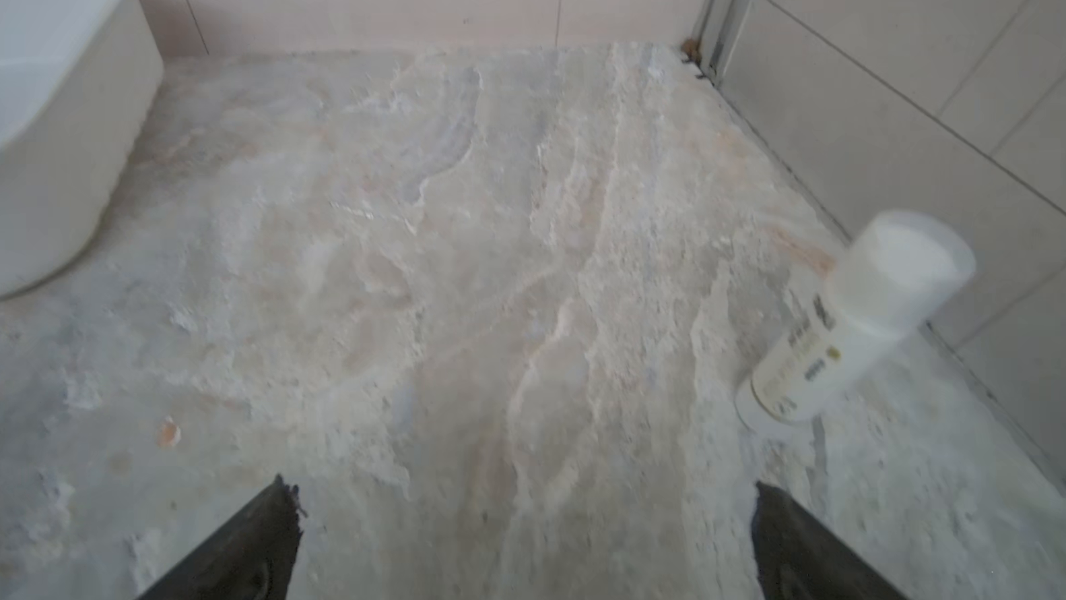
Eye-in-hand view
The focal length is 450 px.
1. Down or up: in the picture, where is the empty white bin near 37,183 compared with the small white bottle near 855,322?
Up
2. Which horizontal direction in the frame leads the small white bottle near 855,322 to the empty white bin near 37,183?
Left
